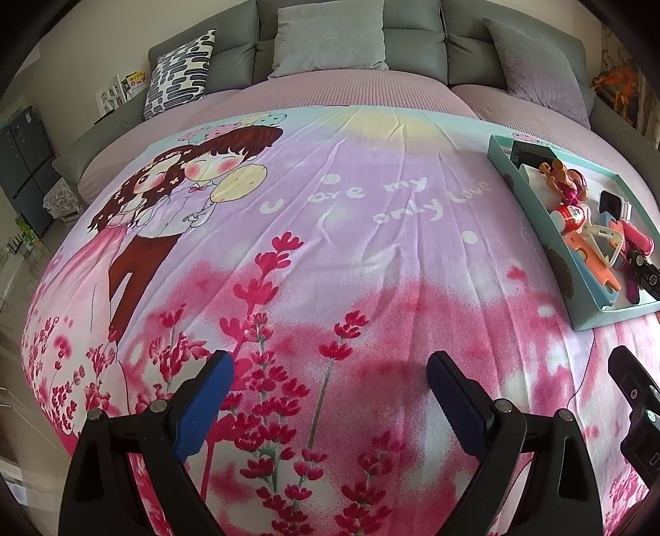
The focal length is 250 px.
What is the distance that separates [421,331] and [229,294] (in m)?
0.12

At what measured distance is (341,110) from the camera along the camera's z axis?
0.33 metres

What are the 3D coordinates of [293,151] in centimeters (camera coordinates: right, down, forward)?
(-4.0, -15.1, 25.8)

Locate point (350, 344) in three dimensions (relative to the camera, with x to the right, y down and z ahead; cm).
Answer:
(1.1, 3.1, 13.1)

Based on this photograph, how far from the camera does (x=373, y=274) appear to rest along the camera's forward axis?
0.16 m

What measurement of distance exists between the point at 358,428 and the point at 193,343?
10.7cm

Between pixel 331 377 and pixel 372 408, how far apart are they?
0.084ft

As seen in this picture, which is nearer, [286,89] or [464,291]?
[464,291]

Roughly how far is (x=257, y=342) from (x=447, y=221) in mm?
160

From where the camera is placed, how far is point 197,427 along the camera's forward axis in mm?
71

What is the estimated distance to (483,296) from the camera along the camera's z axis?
13.7cm

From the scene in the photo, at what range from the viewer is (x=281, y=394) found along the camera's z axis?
0.12m

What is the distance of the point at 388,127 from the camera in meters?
0.28

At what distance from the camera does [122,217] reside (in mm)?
245

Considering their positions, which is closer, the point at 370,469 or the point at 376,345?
the point at 370,469

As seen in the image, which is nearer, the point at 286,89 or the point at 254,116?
the point at 254,116

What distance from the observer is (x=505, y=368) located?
0.354 feet
